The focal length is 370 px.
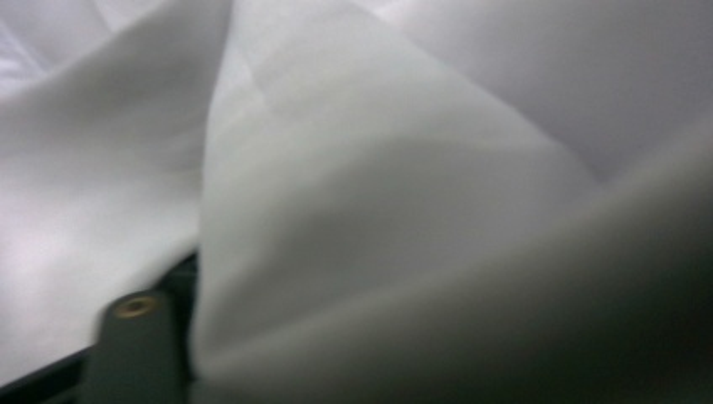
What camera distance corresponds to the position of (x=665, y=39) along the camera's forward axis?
0.123 meters

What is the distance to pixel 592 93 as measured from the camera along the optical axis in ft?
0.394

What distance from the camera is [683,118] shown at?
0.365ft

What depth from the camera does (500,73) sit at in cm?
12.5

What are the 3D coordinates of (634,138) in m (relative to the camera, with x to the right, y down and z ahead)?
(0.088, -0.020, 0.114)

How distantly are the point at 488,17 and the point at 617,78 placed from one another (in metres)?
0.048

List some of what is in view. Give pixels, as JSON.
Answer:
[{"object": "white cloth", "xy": [379, 209]}]

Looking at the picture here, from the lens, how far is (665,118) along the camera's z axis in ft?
0.378

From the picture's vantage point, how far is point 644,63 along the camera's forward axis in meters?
0.121

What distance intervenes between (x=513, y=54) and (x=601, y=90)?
3.1cm

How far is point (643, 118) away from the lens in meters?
0.117

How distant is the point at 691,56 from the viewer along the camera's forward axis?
121mm

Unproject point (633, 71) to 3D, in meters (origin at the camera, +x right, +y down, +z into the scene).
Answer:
(0.093, -0.044, 0.121)
